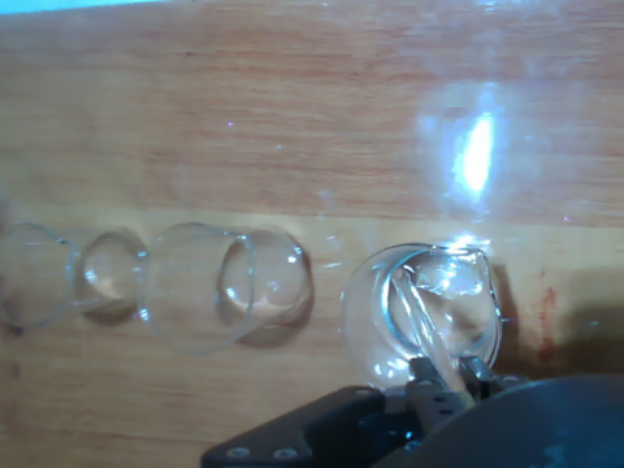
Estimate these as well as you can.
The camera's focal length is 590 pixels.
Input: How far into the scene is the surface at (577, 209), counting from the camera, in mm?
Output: Estimated at 377mm.
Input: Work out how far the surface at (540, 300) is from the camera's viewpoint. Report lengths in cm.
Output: It's 38.6cm away.
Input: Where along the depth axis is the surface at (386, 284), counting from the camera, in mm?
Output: About 378mm.
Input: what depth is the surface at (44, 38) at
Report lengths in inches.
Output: Its depth is about 20.5in.
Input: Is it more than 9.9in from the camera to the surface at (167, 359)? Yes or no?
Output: yes
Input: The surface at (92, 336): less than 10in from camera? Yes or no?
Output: no
